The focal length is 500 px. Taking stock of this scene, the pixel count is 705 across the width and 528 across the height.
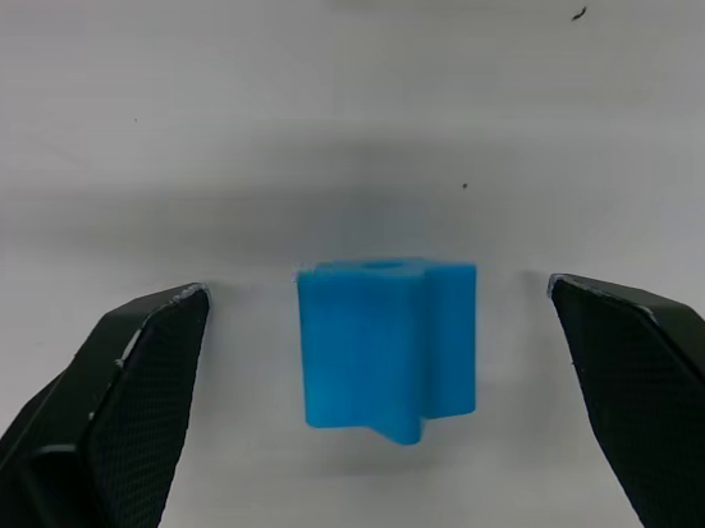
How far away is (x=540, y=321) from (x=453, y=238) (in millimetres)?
26

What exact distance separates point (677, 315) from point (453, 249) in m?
0.045

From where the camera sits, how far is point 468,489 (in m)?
0.103

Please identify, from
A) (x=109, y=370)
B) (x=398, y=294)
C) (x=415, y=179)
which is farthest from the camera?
(x=415, y=179)

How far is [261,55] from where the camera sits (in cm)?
10.0

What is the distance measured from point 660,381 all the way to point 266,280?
0.070 meters

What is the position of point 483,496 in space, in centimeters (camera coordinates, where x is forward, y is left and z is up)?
(10.3, -2.6, -4.7)

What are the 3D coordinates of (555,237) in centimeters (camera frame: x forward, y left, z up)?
(11.3, -4.5, 0.6)

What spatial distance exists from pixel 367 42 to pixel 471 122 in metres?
0.028

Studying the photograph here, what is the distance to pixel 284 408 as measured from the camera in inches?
4.11

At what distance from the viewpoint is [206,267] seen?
10.2 centimetres

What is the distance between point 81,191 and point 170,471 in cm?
5.7

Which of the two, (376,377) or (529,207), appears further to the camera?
(529,207)

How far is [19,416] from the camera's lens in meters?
0.059

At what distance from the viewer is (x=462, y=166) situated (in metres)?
0.109

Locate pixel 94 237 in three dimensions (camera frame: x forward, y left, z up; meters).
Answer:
(0.098, 0.052, 0.005)

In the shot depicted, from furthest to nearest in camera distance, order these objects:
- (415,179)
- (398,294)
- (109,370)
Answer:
(415,179) → (398,294) → (109,370)

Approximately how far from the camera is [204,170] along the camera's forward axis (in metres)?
0.100

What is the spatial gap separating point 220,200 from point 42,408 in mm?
53

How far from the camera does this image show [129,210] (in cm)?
9.9

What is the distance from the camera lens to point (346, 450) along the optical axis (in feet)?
0.347

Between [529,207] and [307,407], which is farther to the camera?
[529,207]
